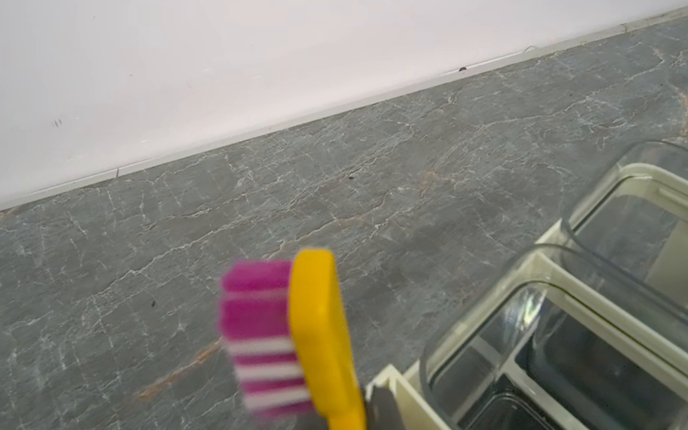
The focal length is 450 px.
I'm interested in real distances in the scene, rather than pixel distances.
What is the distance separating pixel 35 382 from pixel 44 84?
0.708 ft

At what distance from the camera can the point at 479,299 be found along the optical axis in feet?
0.55

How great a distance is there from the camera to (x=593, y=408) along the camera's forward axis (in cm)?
22.0

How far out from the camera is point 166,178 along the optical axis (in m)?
0.37

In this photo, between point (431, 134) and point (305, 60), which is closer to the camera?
point (431, 134)

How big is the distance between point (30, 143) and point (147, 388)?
244 mm

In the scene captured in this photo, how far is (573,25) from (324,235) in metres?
0.40

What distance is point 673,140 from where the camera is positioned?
0.36m

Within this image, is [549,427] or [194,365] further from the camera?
[194,365]

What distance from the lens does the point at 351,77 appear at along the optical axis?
0.44m

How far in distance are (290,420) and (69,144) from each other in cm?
30.1

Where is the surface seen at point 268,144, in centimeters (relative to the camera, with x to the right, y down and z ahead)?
(-6.8, -6.1, 39.4)

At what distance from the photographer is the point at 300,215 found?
0.34 meters

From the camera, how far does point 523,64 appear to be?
0.45 metres

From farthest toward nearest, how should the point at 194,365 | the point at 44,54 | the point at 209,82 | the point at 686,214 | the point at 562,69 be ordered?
1. the point at 562,69
2. the point at 209,82
3. the point at 44,54
4. the point at 194,365
5. the point at 686,214

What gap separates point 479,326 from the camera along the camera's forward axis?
0.541ft

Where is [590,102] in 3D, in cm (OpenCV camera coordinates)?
(22.3, -9.8, 40.4)
